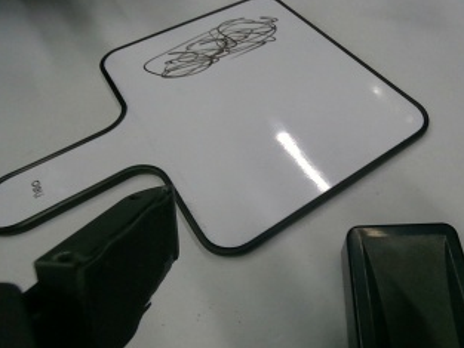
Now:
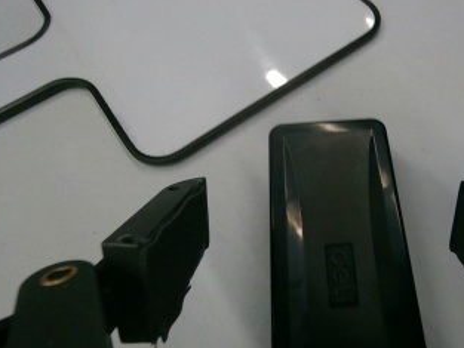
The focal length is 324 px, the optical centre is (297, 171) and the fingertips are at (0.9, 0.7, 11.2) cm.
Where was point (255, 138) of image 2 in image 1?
[319, 231]
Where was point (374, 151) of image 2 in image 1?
[449, 257]
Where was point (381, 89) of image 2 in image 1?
[436, 185]
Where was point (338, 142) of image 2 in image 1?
[415, 247]
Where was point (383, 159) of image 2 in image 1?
[459, 265]
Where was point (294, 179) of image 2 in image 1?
[375, 282]
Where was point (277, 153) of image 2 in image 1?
[356, 254]
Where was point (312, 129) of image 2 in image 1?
[387, 232]
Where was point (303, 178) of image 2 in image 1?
[383, 281]
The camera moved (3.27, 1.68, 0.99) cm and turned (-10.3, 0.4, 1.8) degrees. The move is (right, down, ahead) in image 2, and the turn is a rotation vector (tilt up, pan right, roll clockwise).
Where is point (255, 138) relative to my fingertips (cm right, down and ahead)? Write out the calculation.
Same point in image 1: (319, 231)
Lens distortion: small
With the camera's turn undone = (319, 231) rotated by (10.3, -0.4, -1.8) degrees = (317, 171)
Parallax in x = 317 - 255 = 62 px
Pixels from centre = 317 - 297 = 20 px
Depth = (focal length × move right - pixels from centre × move ahead) / parallax = (324 × 3.27 - 20 × 0.99) / 62 = (1059.48 - 19.8) / 62 = 1039.68 / 62 = 16.8 cm
Right of the camera = (x - centre x) × depth / focal length = (255 - 297) × 16.8 / 324 = -2.2 cm
Down from the camera = (y - centre y) × depth / focal length = (138 - 171) × 16.8 / 324 = -1.7 cm
Offset = (right, down, depth) - fingertips = (-2.2, -1.7, 16.8) - (0.9, 0.7, 11.2) = (-3.1, -2.4, 5.6) cm
If I closed now, would that point be between the fingertips? no
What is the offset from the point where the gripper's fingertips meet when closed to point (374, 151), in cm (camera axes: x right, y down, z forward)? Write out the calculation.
Same point in image 1: (449, 257)
Lens distortion: small
With the camera's turn undone = (449, 257) rotated by (10.3, -0.4, -1.8) degrees = (444, 192)
Parallax in x = 444 - 374 = 70 px
Pixels from centre = 444 - 297 = 147 px
Depth = (focal length × move right - pixels from centre × move ahead) / parallax = (324 × 3.27 - 147 × 0.99) / 70 = (1059.48 - 145.53) / 70 = 913.95 / 70 = 13.1 cm
Right of the camera = (x - centre x) × depth / focal length = (374 - 297) × 13.1 / 324 = 3.1 cm
Down from the camera = (y - centre y) × depth / focal length = (151 - 171) × 13.1 / 324 = -0.8 cm
Offset = (right, down, depth) - fingertips = (3.1, -0.8, 13.1) - (0.9, 0.7, 11.2) = (2.2, -1.5, 1.9) cm
If I closed now, would that point be between the fingertips? no
